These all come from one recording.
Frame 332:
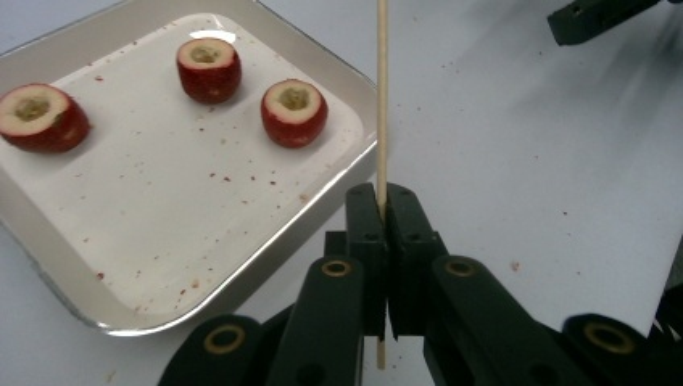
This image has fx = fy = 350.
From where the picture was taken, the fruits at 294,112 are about 15 cm away.
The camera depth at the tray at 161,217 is 15 cm.
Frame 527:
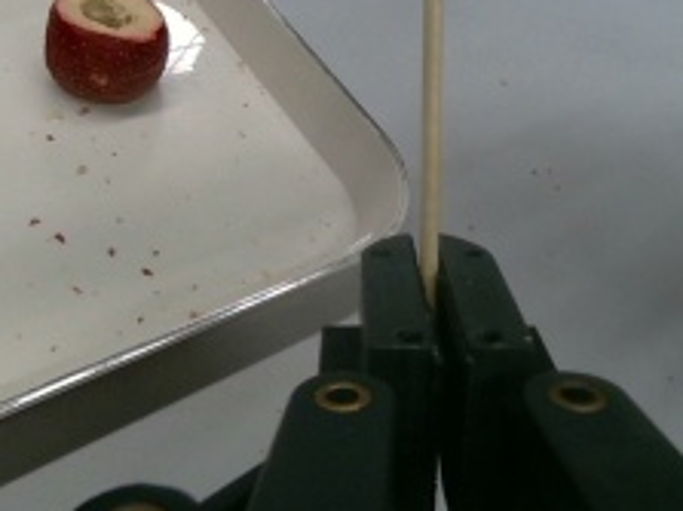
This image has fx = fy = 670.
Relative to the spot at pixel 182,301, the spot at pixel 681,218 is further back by 8 cm.
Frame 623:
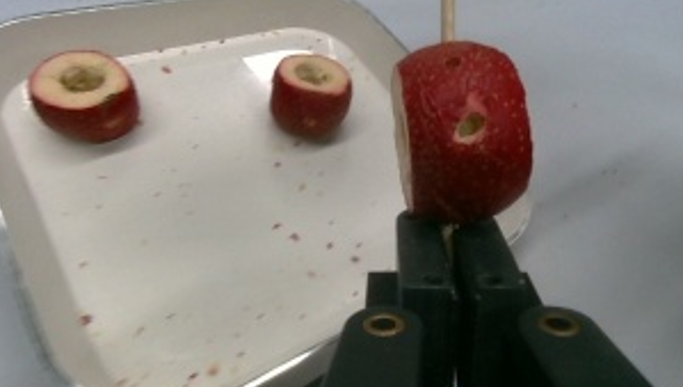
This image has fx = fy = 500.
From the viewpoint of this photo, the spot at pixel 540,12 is 30 cm away.
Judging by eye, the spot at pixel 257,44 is 22 cm from the camera.
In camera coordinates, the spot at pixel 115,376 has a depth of 13 cm.
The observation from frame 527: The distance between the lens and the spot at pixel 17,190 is 15 cm.
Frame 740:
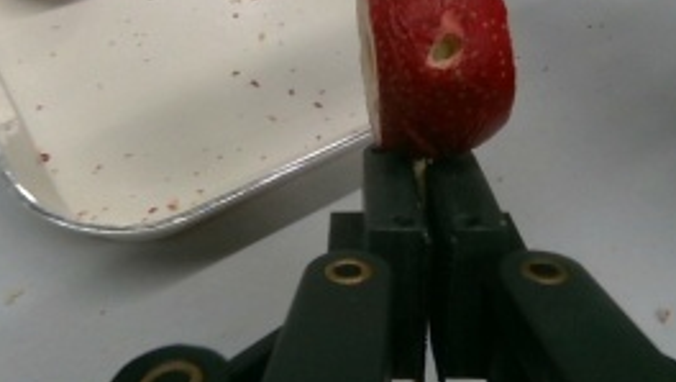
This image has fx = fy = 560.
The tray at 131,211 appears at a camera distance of 14 cm.
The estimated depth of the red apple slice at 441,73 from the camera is 7 cm.
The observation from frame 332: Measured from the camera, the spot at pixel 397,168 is 17 cm away.
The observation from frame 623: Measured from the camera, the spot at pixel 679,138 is 24 cm away.
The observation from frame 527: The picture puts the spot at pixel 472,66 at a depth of 24 cm.
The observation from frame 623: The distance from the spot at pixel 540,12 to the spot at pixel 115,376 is 29 cm.
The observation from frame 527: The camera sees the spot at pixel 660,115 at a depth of 26 cm.
